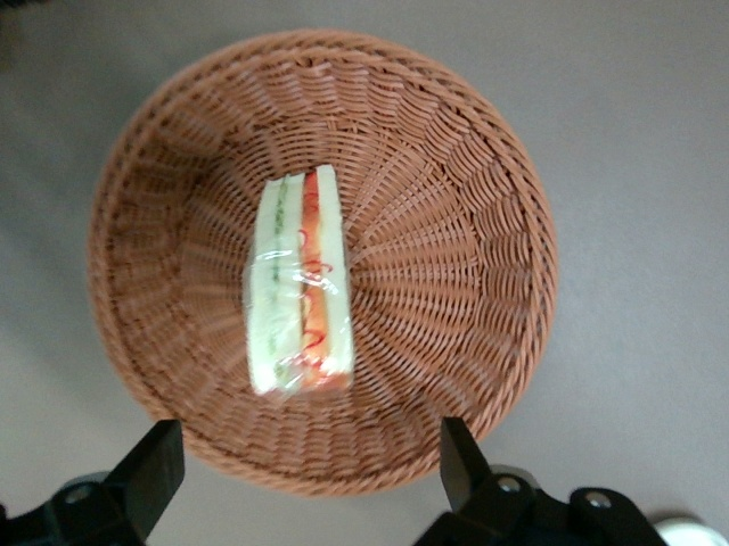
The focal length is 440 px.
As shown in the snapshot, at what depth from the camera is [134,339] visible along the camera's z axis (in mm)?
296

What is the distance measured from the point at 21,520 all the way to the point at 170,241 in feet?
0.78

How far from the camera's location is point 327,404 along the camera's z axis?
0.34 m

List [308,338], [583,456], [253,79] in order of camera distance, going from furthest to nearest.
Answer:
[583,456], [253,79], [308,338]

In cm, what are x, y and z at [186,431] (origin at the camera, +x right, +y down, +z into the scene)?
(-12.3, 10.4, 29.8)

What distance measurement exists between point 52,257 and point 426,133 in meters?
0.30

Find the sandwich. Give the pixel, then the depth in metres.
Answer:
(299, 284), 0.238 metres

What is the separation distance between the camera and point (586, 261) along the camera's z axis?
31.0 cm

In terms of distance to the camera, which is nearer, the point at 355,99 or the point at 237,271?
the point at 355,99

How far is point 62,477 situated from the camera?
0.38m

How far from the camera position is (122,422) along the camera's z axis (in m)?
0.37

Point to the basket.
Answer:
(478, 193)

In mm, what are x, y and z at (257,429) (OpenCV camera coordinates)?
(-81, 111, 325)

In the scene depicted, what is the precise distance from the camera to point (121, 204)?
27.8 cm

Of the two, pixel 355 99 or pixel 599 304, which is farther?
pixel 599 304

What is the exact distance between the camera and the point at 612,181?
299mm

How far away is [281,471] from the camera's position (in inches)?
12.08

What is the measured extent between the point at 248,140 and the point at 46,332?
23.5 centimetres

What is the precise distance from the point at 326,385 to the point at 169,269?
0.16 meters
